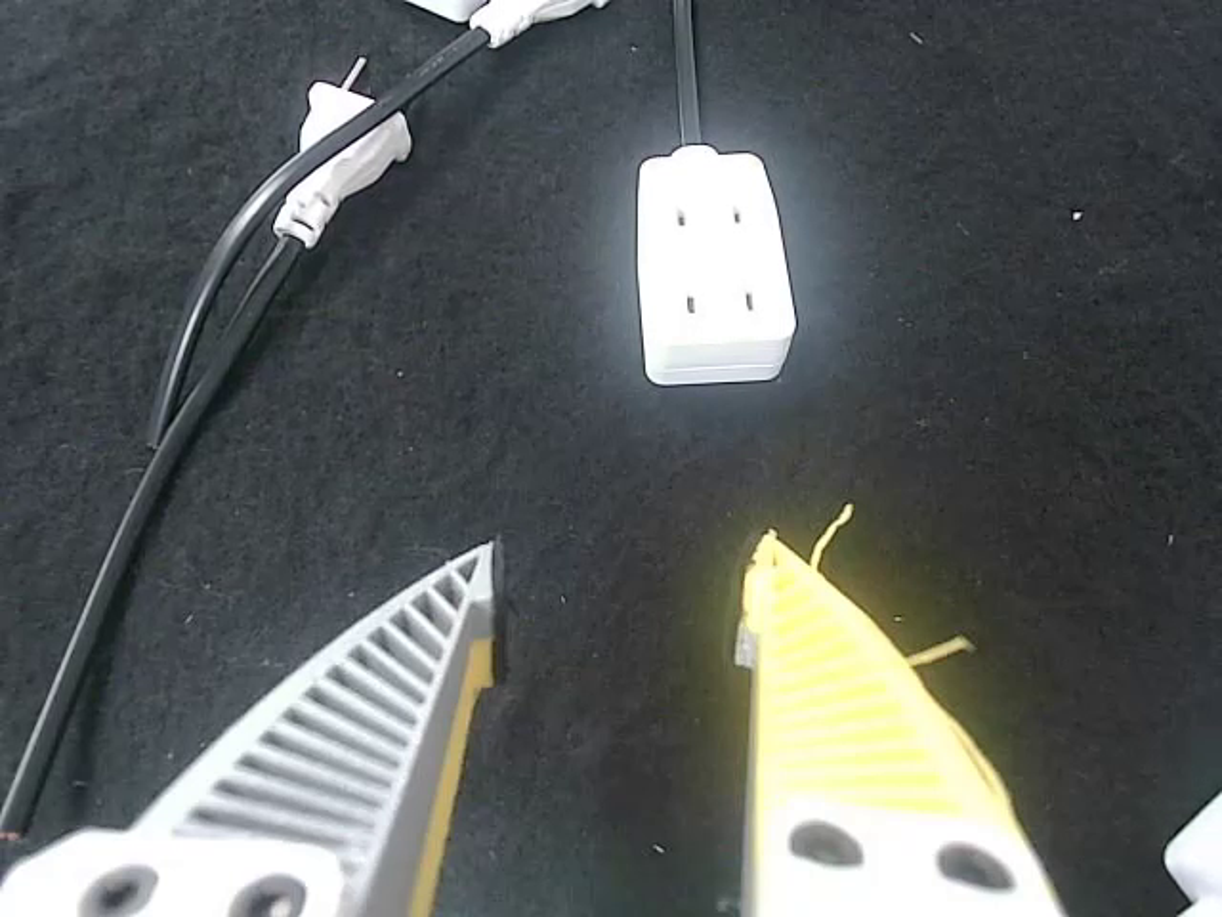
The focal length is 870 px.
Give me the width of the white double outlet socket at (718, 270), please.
3.0 centimeters
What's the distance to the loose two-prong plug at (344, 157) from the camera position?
19.5 centimeters
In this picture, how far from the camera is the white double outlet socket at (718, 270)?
17.6 centimeters
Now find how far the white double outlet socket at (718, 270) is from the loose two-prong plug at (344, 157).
8.8 centimeters
